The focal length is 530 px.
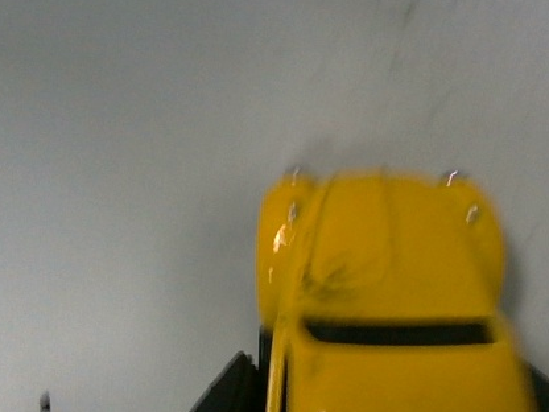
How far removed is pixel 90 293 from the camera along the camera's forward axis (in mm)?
116

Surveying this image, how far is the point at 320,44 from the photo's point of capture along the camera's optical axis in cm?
14.1

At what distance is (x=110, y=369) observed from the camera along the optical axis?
110 mm

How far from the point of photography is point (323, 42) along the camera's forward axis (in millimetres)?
141

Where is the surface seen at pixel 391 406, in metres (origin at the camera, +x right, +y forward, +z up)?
(0.017, 0.074, -0.029)

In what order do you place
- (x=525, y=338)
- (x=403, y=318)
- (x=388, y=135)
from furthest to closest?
1. (x=388, y=135)
2. (x=525, y=338)
3. (x=403, y=318)

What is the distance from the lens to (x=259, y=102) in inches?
5.27

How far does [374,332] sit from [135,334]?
0.054 meters

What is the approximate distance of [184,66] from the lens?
138 mm

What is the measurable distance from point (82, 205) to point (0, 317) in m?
0.030

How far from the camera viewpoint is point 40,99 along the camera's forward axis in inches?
5.37

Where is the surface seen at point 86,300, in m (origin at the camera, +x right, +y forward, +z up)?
(-0.041, 0.116, -0.021)

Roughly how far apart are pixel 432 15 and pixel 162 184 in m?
0.086

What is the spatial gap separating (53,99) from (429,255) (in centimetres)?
10.0

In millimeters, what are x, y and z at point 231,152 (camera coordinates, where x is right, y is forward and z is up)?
(-10, 128, 13)

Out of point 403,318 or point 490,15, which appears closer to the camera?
point 403,318

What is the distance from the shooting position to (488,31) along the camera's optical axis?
0.143 m

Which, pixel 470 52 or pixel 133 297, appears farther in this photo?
pixel 470 52

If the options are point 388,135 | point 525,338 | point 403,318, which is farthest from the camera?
point 388,135

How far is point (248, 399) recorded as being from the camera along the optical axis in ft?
0.270

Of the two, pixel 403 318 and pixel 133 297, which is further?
pixel 133 297

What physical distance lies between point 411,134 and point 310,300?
0.062 metres

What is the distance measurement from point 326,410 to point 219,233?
0.055 metres
